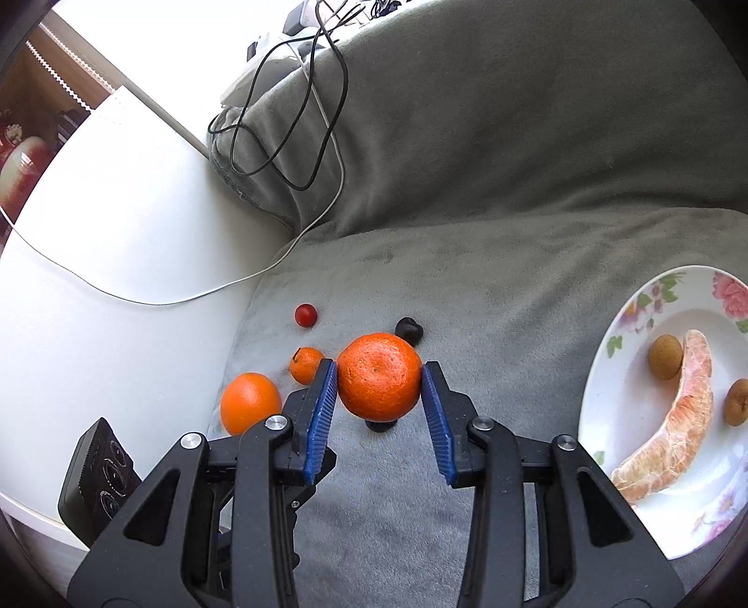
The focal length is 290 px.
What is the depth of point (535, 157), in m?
0.200
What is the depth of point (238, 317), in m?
0.402
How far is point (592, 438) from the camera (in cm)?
10.8
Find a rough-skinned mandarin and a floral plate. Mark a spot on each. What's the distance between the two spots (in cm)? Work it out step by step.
Rough-skinned mandarin: pixel (380, 377), depth ≈ 11.5 cm
Floral plate: pixel (607, 374), depth ≈ 11.9 cm
Difference in the image plane ≈ 13.0 cm
Depth difference = 11.9 − 11.5 = 0.4 cm
Total distance = √(difference in the image plane² + depth difference²) = √(13.0² + 0.4²) = 13.0 cm
